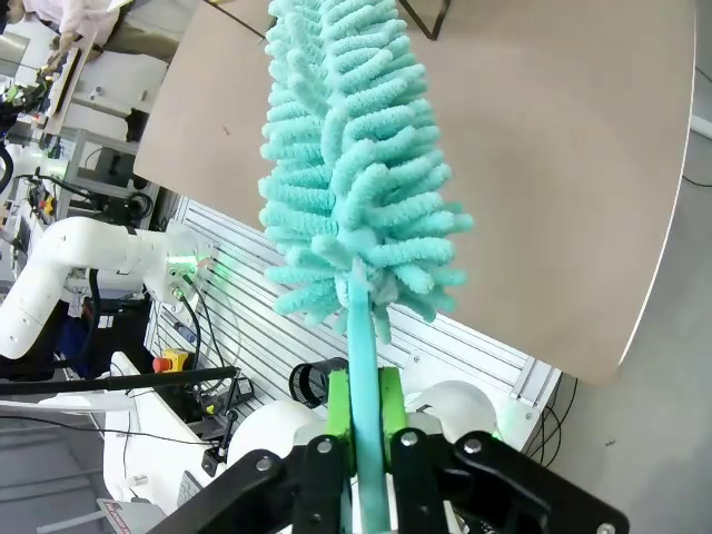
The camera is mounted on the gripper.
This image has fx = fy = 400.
Query: Is it the case that the spot at pixel (235,266) is closer to the camera than the spot at pixel (316,121)? Write 1 for yes and 0 for no.
Result: 0
Query: the spot at pixel (89,483) vs the teal duster at (346,156), which is further away
Result: the spot at pixel (89,483)
Query: Give the 3D distance separating the teal duster at (346,156) and the spot at pixel (456,332). In inches, please.
Result: approx. 21.6 inches
Query: Between the spot at pixel (316,121) and the spot at pixel (235,266), how far is it, in inches?
Result: approx. 32.8 inches
Query: What's farther from the viewpoint: the spot at pixel (456,332) or the spot at pixel (491,137)?
Result: the spot at pixel (456,332)
Query: Please report the distance between the lens and the spot at pixel (66,164). In inches, please.
Result: approx. 70.2 inches
